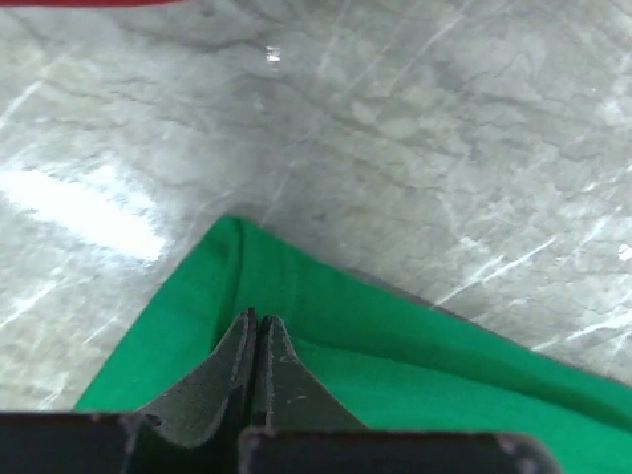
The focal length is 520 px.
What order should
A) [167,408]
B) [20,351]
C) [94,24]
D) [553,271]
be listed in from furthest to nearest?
[553,271], [20,351], [94,24], [167,408]

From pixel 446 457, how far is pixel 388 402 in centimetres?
19.9

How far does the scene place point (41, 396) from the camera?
7.63 inches

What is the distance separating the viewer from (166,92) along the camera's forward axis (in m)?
0.17

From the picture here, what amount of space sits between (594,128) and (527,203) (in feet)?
0.12

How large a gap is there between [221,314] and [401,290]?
71 mm

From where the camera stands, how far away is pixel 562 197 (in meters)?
0.21

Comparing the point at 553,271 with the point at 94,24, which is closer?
the point at 94,24

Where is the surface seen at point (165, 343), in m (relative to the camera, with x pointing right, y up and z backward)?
(-0.058, -0.041, -0.194)

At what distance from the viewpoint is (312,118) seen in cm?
18.0

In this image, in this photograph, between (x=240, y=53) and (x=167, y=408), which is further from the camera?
(x=240, y=53)

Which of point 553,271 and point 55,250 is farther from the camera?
point 553,271

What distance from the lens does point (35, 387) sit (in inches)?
7.56

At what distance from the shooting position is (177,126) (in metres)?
0.17

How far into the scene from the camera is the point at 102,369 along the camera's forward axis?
7.63 inches

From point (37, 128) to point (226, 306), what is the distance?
0.09m

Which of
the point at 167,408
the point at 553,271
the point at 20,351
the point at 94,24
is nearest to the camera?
the point at 167,408

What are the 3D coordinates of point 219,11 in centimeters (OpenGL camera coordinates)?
(-3.0, 7.1, -16.5)

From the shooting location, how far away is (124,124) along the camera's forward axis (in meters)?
0.17

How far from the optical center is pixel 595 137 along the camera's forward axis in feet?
0.66

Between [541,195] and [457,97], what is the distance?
52 millimetres

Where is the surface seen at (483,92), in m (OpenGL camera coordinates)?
(0.058, 0.050, -0.188)

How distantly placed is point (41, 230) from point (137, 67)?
0.07 metres
